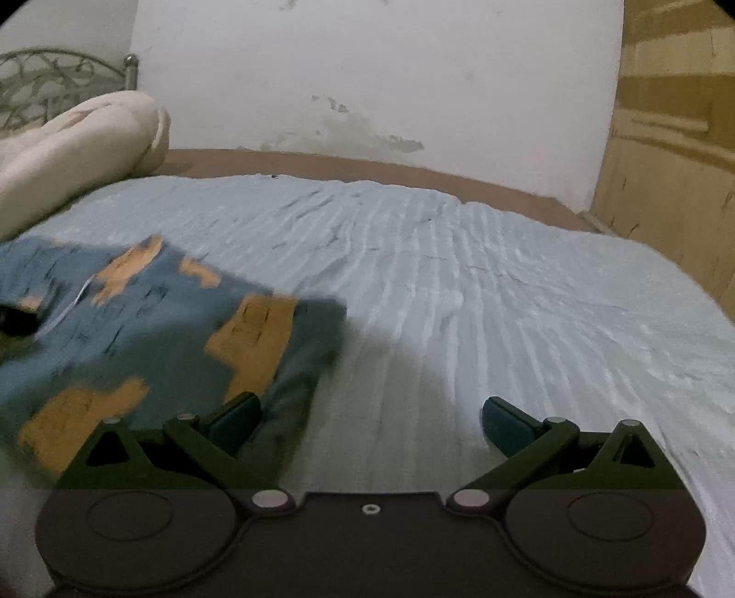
> Tell me whether the surface at (217, 586) is closer to the camera than the surface at (525, 132). Answer yes or no.
Yes
> Checking: how far is the surface at (589, 122) from the surface at (469, 366)? Measure in m. Tell me briefly.
I'd say 1.409 metres.
> How far off is the surface at (589, 122) from whoever took this picture? Measure in m. Tell me briefly.
About 1.013 metres.
> which one is more distant the surface at (216, 66) or the surface at (469, 366)
Tell me briefly.
The more distant is the surface at (216, 66).
> Tell me how far into the scene the surface at (386, 157) sits, measured from the camera. Measure in m. Tell me briefly.
That's 1.290 metres.
> What distance separates the surface at (559, 240) from the camera? Measure in m. Tell me briefly.
0.440 metres.
